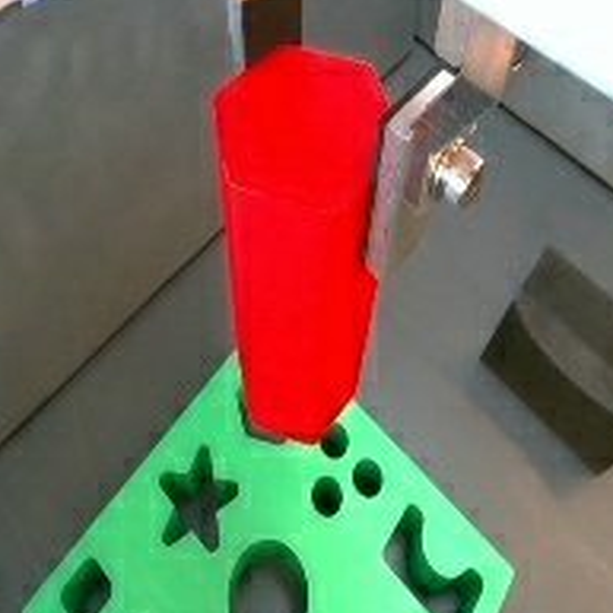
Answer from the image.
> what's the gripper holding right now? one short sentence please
it's holding a long red block with a hexagonal end.
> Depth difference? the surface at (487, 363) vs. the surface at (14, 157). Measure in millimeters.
80
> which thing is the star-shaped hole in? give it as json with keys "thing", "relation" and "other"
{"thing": "star-shaped hole", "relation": "in", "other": "green board"}
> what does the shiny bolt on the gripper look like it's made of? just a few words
shiny metal
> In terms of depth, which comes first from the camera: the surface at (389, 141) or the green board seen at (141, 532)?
surface at (389, 141)
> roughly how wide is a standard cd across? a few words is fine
about 12 centimeters
